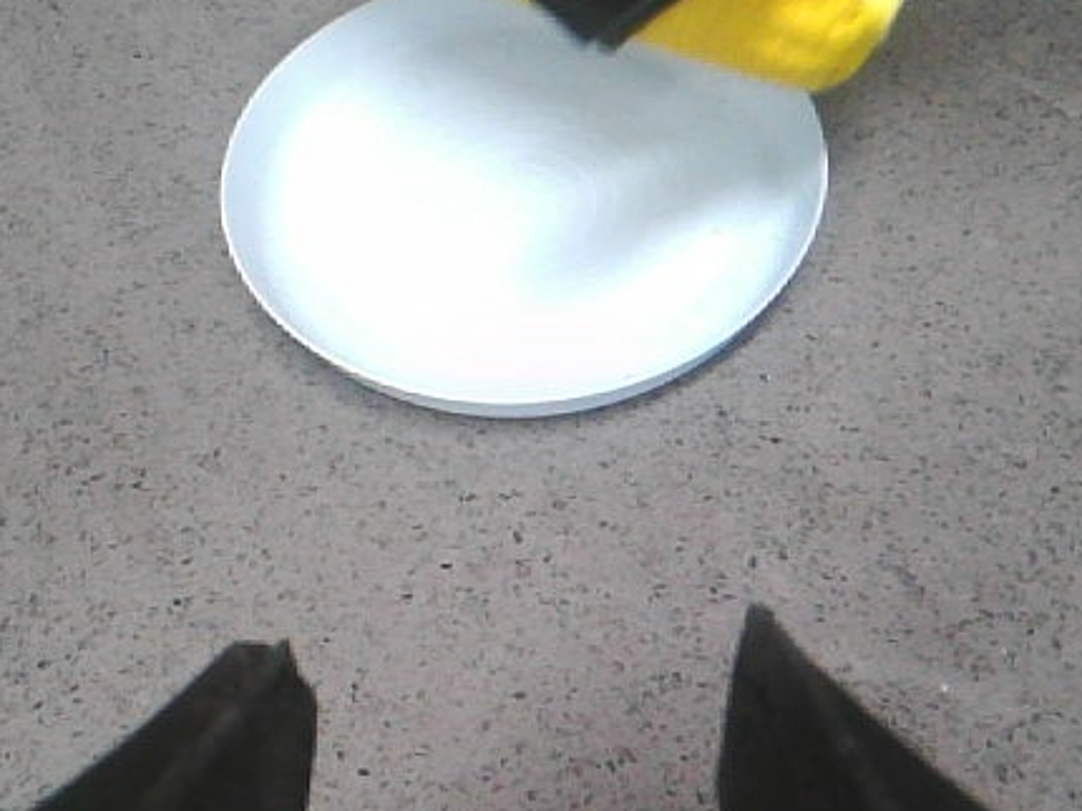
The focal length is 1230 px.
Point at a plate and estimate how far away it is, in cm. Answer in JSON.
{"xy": [501, 217], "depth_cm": 38.3}
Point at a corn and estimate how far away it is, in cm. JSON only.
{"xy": [793, 13], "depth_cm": 31.1}
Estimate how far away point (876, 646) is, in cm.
30.3
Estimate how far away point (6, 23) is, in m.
0.458
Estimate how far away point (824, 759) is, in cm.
9.8
